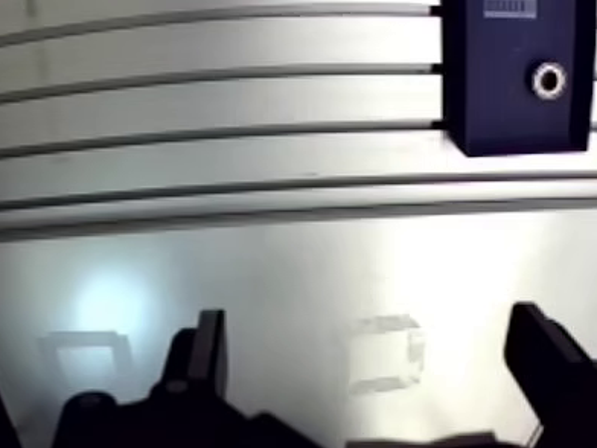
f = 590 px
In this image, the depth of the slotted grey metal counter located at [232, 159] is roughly 49 centimeters.
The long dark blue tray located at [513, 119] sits 49 centimeters from the camera.
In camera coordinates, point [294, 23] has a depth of 45 centimeters.
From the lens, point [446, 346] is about 59 centimeters away.
